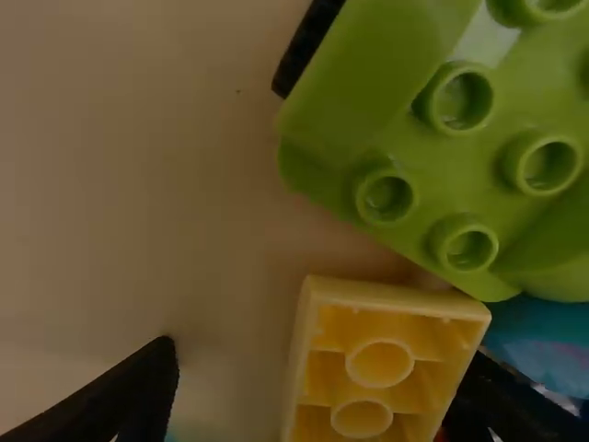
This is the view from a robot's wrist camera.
Prompt: Someone directly behind the camera, looking where it looks, wants to face the yellow block at pixel <396, 296>. Should they turn left or right?
[A] right [B] left
Response: A

Prompt: Mirror the photo across its vertical centre line. From the blue block at pixel <548, 345>, which way is the yellow block at pixel <396, 296> now, right or left?
[A] left [B] right
Response: B

